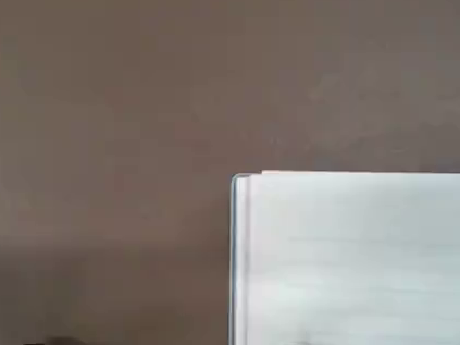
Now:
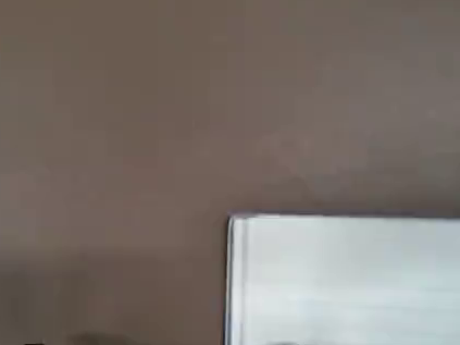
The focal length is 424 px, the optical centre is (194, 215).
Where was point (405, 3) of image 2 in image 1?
out of view
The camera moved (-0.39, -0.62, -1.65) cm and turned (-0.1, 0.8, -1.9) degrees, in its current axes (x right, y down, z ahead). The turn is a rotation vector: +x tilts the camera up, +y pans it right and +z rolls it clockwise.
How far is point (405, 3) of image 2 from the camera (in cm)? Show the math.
Same point in image 1: out of view, so can't triangulate
Depth ~ 16.5 cm
